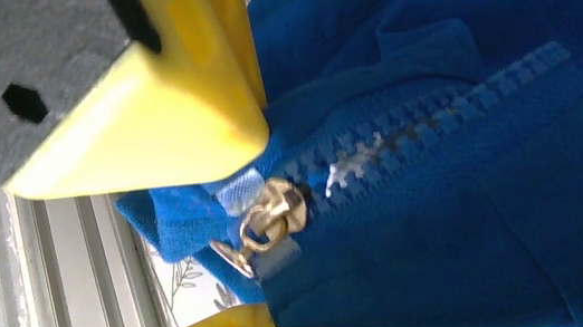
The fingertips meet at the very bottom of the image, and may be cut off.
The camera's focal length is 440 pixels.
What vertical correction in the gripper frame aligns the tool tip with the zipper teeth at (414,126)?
Up: 4 cm.
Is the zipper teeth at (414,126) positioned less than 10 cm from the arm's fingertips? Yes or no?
Yes.
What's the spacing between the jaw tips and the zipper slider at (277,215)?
3 cm.
